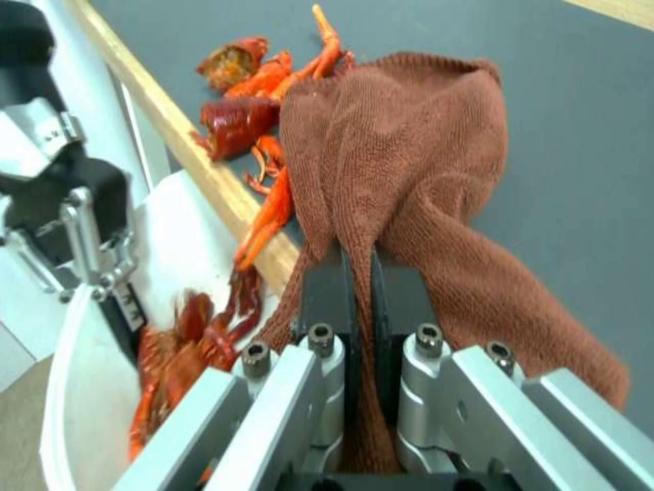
> Which is closest to the camera between the spot at <311, 333> and the spot at <580, 83>?
the spot at <311, 333>
> What's the distance from my viewpoint to the spot at <392, 451>, in millimetres?
101 millimetres
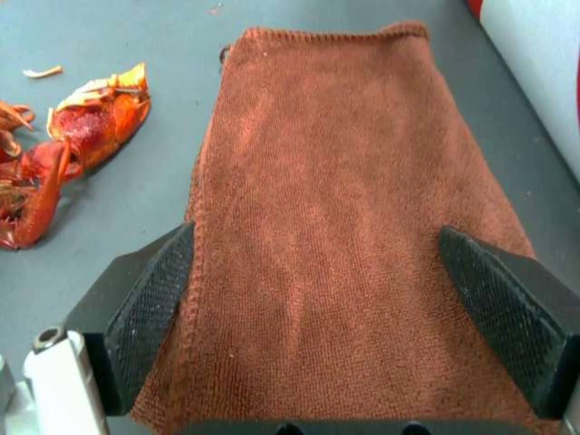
> Which is closest to the camera between the spot at <168, 24> and the spot at <452, 260>?
the spot at <452, 260>
> What's the distance from my viewpoint to the spot at <120, 162>, in millimetres?
178 millimetres
